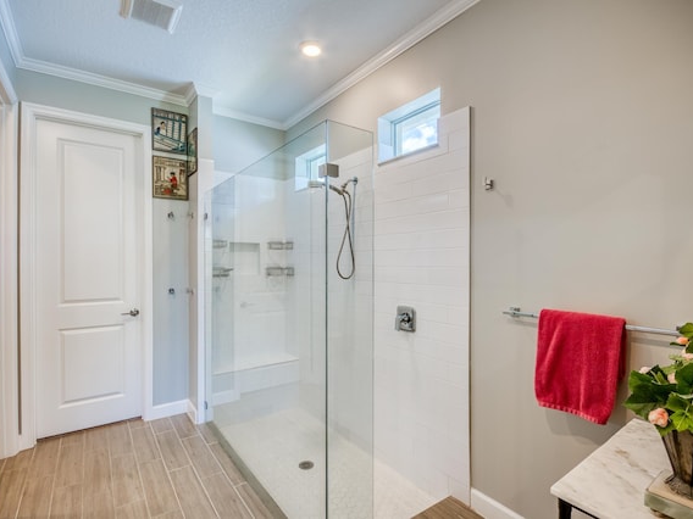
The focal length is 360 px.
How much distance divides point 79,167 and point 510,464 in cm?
353

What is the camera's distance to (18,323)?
251 centimetres

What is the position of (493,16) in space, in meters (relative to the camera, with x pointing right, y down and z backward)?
(0.73, -1.21, -1.81)

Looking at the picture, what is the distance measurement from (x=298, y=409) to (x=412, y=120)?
1.97 m

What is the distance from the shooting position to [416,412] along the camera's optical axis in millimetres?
2195

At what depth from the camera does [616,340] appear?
136 centimetres

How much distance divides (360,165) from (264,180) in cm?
71

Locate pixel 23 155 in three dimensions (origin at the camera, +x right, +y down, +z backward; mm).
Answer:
(-2309, -746, -2526)

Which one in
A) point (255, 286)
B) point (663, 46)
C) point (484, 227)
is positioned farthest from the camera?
point (255, 286)

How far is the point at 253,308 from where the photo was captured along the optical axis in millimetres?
2656

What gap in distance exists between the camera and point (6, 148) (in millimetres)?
2397

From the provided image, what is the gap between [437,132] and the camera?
206 cm

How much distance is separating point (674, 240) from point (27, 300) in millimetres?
3689

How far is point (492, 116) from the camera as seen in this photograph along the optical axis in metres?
1.81

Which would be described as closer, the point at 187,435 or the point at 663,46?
the point at 663,46

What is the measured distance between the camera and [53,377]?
8.86 feet

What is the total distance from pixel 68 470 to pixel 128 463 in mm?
348

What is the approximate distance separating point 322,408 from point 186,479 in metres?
1.10

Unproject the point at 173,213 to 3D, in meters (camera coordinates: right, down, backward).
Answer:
(-1.52, -0.40, -3.13)

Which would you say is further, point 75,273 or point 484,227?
point 75,273

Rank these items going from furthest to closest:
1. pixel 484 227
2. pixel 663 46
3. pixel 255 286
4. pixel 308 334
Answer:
pixel 255 286
pixel 308 334
pixel 484 227
pixel 663 46

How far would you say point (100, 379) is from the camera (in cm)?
288

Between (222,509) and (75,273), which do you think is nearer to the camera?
(222,509)
